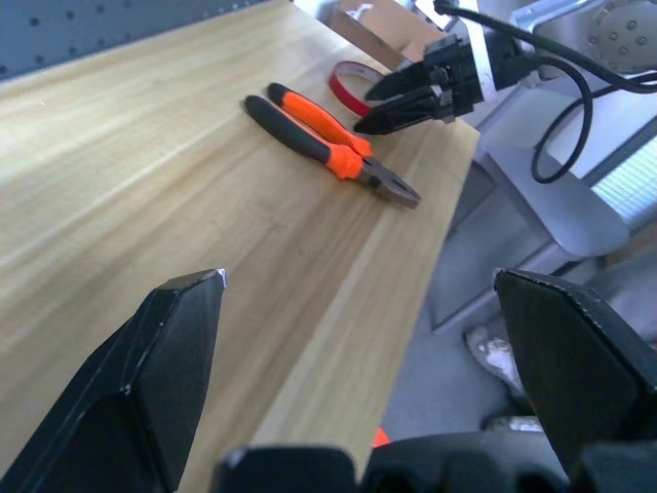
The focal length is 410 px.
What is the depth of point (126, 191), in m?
0.229
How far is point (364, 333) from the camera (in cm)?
24.1
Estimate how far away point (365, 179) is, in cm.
31.4
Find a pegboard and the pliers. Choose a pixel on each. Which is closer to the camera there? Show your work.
Pegboard: pixel (44, 33), depth ~ 24.6 cm
Pliers: pixel (345, 153), depth ~ 30.7 cm
Comparison: 24.6 < 30.7
Answer: pegboard
